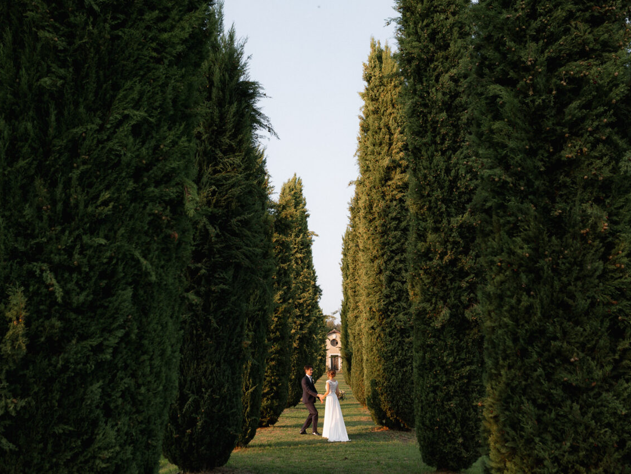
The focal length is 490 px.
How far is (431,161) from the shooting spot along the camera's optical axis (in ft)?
27.5

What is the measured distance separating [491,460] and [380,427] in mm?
11086

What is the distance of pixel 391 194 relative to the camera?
44.5 feet

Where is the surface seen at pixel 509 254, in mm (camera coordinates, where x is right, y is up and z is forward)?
(1681, -154, 4267)

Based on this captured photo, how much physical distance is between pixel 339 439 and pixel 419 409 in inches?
228

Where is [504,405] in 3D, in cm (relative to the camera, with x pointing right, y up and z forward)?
(160, -142, 416)

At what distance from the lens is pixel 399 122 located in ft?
45.0

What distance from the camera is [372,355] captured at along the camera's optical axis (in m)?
13.8

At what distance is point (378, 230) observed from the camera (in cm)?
1362

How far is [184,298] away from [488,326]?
2.85m

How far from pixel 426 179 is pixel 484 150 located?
3818 millimetres

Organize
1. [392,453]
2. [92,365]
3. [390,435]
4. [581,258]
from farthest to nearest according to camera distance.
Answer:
[390,435] → [392,453] → [581,258] → [92,365]

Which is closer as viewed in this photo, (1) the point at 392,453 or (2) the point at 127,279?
(2) the point at 127,279

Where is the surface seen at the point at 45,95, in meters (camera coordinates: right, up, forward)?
(-1.97, 1.03, 3.52)

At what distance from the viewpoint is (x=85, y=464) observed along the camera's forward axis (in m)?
3.33

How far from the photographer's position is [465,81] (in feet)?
16.2

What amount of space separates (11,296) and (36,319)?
0.73 feet

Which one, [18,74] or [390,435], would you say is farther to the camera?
[390,435]

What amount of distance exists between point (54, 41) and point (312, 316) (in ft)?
60.9

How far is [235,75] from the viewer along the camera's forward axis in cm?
903

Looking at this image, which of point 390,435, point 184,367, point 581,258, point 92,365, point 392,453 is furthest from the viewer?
point 390,435

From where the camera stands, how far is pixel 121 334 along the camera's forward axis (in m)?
3.50
